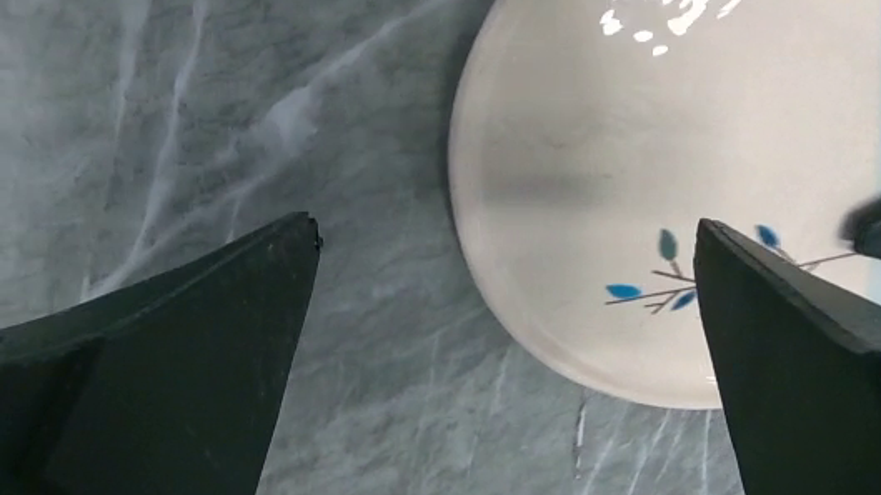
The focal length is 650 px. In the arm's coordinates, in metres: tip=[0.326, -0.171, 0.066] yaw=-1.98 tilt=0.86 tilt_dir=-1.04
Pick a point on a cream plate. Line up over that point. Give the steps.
Cream plate: pixel (805, 4)
Where the gripper would land: (402, 177)
Offset right in the image ≈ 0.100 m
Offset up in the image ≈ 0.052 m
Image right, in the arm's axes = (cos(yaw), sin(yaw)) = (cos(-1.98), sin(-1.98)) = (-0.398, -0.917)
Image up, in the arm's axes = (-sin(yaw), cos(yaw)) = (0.917, -0.398)
Move = offset right × image right + offset up × image up = 0.100 × (-0.398, -0.917) + 0.052 × (0.917, -0.398) = (0.008, -0.112) m
Goal = tip + move = (0.326, -0.171) + (0.008, -0.112) = (0.334, -0.283) m
Distance to move = √(0.008² + (-0.112)²) = 0.112 m
Lined up before the move (within 0.02 m)? 0.112 ≥ 0.02, so no
